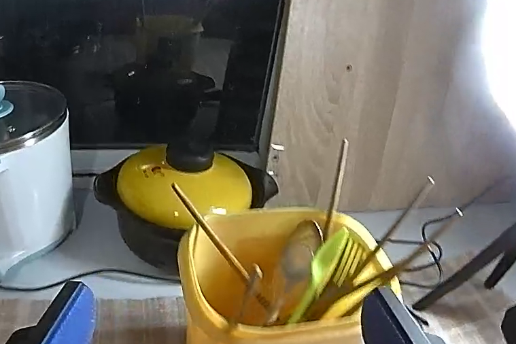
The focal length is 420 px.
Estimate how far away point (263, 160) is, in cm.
54.4
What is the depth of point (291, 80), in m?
0.486
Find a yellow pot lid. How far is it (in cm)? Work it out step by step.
Location: (216, 184)
Edge pixels: (117, 186), (251, 186)
Size in pixels = 251 − 117 = 134 px
Physical size ≈ 14.4 cm
Distance = focal length × physical size / size in pixels = 420 × 14.4 / 134 = 45.1 cm
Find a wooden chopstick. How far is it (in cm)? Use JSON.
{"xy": [220, 245], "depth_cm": 30.0}
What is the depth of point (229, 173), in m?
0.454
